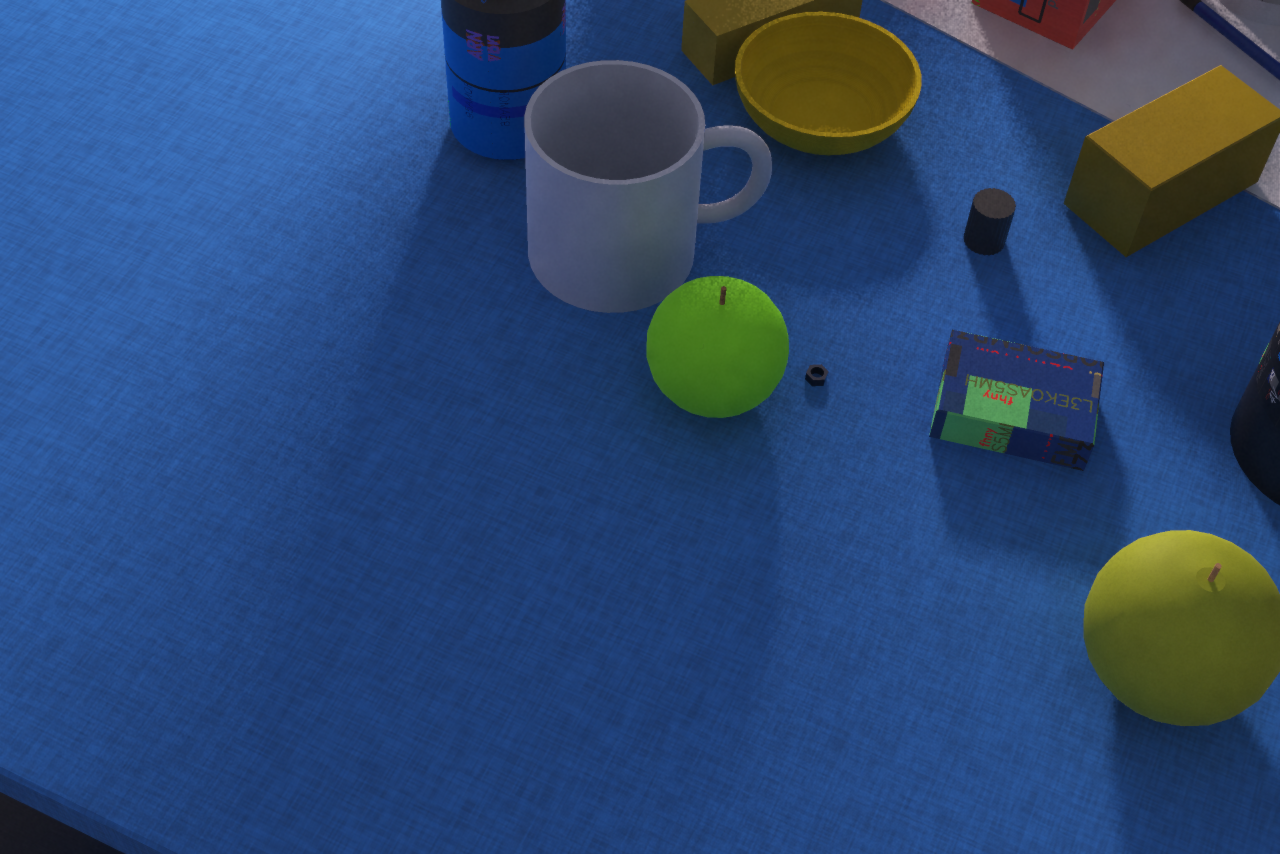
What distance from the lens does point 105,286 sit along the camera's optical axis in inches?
33.53

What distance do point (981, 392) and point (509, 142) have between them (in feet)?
0.925

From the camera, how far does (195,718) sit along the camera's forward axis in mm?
709

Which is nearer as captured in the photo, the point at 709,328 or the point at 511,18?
the point at 709,328

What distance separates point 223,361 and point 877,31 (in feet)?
1.305

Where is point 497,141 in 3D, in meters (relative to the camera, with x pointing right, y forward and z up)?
(-0.075, 0.897, 0.150)

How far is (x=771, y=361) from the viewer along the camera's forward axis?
0.778m

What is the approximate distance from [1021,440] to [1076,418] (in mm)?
27

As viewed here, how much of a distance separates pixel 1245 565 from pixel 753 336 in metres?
0.232

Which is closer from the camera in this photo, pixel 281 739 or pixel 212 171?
pixel 281 739

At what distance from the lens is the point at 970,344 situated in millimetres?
819

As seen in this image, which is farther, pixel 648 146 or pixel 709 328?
pixel 648 146

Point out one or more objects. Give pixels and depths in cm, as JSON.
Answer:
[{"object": "box", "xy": [1018, 400], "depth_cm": 79.9}, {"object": "cap", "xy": [989, 221], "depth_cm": 86.5}]

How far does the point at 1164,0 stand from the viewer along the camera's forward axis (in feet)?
3.325

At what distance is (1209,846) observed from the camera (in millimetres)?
690

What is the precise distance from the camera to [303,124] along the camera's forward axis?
0.927 meters

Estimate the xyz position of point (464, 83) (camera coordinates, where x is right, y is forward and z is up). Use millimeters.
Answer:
(-90, 874, 176)

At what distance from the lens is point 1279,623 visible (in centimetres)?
68.2
